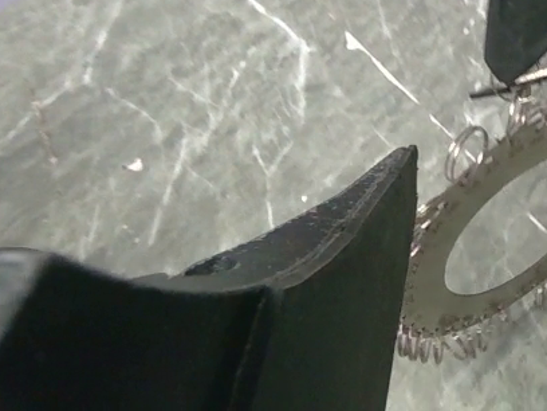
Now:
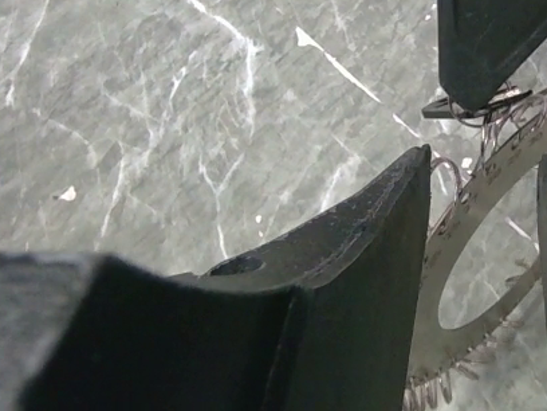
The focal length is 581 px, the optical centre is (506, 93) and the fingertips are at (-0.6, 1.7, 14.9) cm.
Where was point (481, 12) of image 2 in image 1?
[521, 3]
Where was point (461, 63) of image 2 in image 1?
[501, 42]
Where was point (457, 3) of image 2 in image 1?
out of view
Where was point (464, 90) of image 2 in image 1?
[502, 64]
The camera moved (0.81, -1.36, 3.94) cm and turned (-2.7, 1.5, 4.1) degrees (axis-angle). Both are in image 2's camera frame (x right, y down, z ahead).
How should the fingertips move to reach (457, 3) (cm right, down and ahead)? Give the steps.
Match in image 1: out of view, so can't triangulate
Estimated depth ≈ 14.4 cm
Right of the camera = (x - centre x) · depth / focal length = (457 - 506) · 14.4 / 581 = -1.2 cm
Down from the camera = (y - centre y) · depth / focal length = (3 - 93) · 14.4 / 581 = -2.2 cm
From the fingertips = (right, down, depth) - fingertips = (-1.2, -2.2, 14.4) - (-0.6, 1.7, 14.9) = (-0.6, -3.9, -0.5) cm
Between the fingers? no
